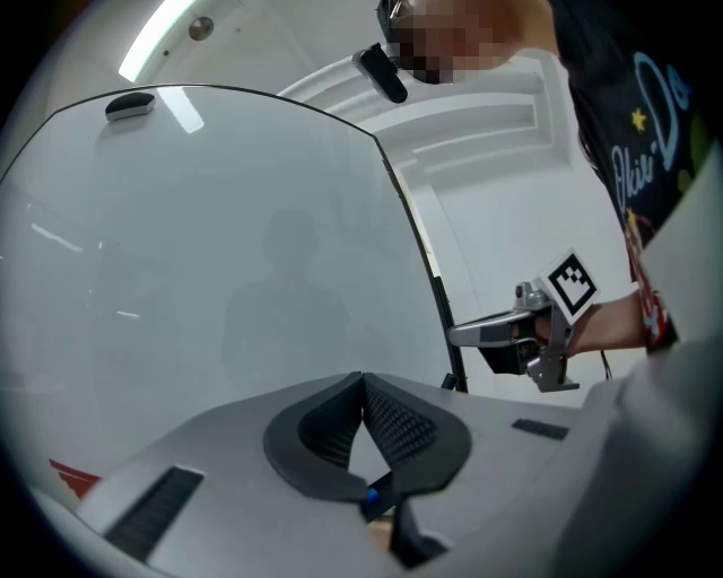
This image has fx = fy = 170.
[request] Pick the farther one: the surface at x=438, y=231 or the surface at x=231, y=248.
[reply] Of the surface at x=438, y=231 and the surface at x=231, y=248, the more distant from the viewpoint is the surface at x=438, y=231.
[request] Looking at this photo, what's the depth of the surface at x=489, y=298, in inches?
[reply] Looking through the camera, the surface at x=489, y=298 is about 23.2 inches away.
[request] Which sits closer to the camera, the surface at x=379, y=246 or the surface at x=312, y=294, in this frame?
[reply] Looking at the surface at x=379, y=246 and the surface at x=312, y=294, what sits nearer the lens is the surface at x=312, y=294.
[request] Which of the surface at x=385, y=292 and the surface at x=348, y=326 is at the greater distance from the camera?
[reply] Depth comparison of the surface at x=385, y=292 and the surface at x=348, y=326: the farther is the surface at x=385, y=292.
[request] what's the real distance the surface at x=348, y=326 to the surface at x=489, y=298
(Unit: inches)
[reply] In the real scene, the surface at x=348, y=326 and the surface at x=489, y=298 are separated by 25.4 inches, point to point.
